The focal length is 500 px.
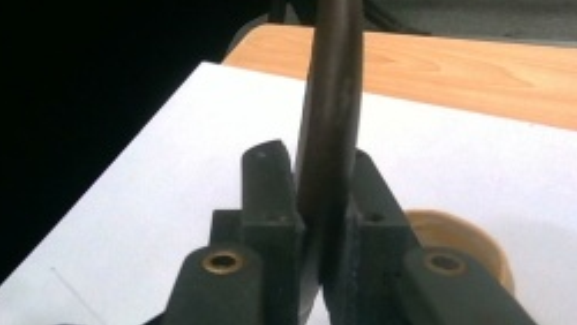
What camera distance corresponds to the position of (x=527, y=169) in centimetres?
34.7

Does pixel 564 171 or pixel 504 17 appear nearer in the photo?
pixel 564 171

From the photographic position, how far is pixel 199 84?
1.957ft

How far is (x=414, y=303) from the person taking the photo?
66mm

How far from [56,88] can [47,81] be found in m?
0.025

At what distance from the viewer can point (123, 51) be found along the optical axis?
1.181m

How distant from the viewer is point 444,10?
1.524m

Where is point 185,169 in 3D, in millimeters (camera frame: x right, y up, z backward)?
(-105, -7, -506)

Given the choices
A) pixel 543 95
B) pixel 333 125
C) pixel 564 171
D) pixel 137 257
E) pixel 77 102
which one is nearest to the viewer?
pixel 333 125

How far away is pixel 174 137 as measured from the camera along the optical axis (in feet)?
1.807

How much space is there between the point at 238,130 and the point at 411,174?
194 millimetres

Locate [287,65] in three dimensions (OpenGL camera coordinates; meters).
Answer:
(-0.002, 0.112, -0.580)

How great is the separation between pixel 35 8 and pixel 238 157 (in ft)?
2.517

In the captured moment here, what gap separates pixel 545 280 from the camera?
29.8cm

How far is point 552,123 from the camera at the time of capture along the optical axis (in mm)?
385

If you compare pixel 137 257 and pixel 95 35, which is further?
pixel 95 35

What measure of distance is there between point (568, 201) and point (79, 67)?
3.415 ft
